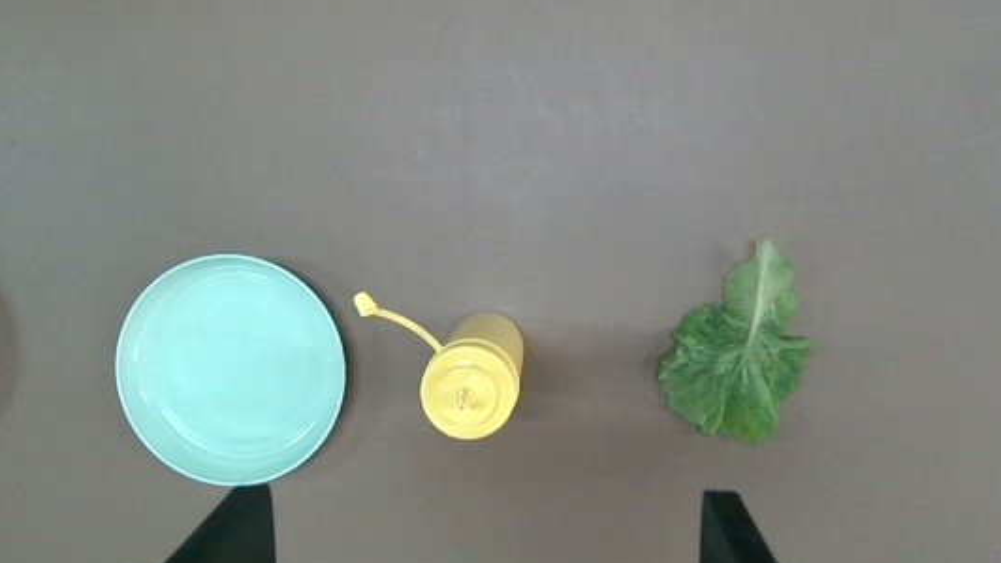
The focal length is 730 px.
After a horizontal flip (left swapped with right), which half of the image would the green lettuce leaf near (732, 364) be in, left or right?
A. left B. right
A. left
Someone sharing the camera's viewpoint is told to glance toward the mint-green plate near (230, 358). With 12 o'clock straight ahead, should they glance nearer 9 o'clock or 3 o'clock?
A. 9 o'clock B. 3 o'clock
A. 9 o'clock
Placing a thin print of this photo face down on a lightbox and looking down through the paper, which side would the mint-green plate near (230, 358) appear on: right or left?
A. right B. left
A. right
